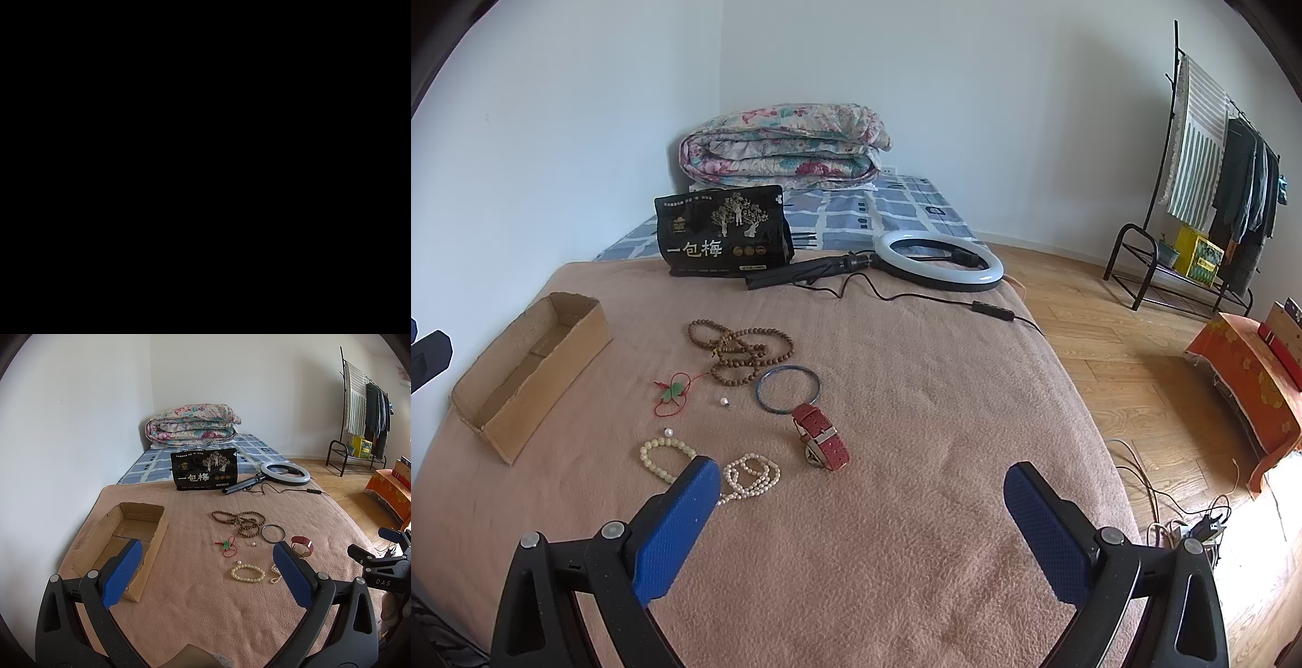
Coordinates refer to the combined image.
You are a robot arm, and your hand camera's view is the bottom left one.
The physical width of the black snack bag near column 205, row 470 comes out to 150 mm.
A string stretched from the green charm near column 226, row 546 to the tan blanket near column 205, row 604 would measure 155 mm.
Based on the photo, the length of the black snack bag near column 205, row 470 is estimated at 240 mm.
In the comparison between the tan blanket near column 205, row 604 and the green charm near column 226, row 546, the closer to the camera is the tan blanket.
